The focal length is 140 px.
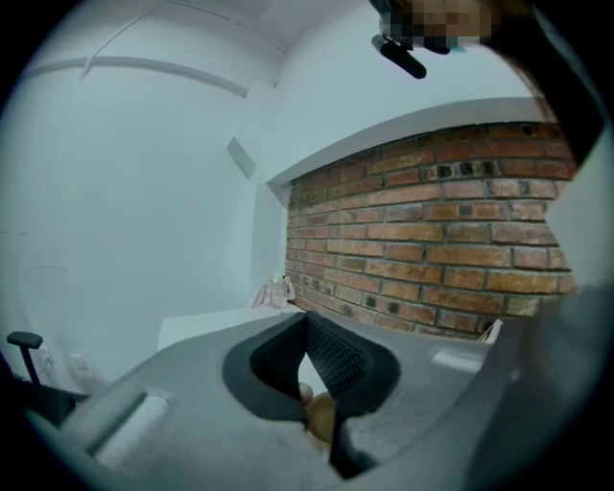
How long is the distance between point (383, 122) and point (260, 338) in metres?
0.49

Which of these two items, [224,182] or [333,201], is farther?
[224,182]

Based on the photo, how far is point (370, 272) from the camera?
45.8 centimetres

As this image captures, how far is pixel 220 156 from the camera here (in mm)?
686

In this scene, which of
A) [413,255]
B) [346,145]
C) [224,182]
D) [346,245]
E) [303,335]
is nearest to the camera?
[303,335]

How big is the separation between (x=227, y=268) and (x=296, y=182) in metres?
0.62

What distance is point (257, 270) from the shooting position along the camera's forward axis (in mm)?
728

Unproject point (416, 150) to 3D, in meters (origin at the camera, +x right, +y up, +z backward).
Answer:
(0.346, 0.297, -0.346)

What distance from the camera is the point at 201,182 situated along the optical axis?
0.64 m

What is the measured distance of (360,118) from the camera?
1.097ft

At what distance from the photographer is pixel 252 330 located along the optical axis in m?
0.07

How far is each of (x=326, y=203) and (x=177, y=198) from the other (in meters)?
0.74

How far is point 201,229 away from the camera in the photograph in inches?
25.64

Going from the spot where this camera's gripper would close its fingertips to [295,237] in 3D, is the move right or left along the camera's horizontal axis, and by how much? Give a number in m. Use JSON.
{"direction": "left", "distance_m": 0.069}

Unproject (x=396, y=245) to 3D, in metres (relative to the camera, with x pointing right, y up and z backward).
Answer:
(0.273, -0.005, -0.402)

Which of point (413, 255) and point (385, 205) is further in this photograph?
point (385, 205)

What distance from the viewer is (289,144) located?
0.59m

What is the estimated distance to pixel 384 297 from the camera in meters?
0.42

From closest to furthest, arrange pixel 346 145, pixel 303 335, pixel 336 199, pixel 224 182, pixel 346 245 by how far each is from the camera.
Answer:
pixel 303 335 < pixel 346 145 < pixel 346 245 < pixel 336 199 < pixel 224 182

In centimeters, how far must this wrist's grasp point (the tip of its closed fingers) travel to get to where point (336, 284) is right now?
47.3

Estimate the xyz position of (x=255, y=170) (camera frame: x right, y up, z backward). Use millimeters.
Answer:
(-288, 409, -731)

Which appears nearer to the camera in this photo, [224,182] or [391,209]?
[391,209]

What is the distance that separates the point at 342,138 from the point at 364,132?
0.219ft

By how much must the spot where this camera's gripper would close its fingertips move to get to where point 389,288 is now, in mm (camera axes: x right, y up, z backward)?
(250, -87, -296)

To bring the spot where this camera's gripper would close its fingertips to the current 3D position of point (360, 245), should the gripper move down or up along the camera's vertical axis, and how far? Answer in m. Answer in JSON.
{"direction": "up", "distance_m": 0.045}

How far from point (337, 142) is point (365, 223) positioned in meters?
0.29

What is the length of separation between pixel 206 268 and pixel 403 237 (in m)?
0.88
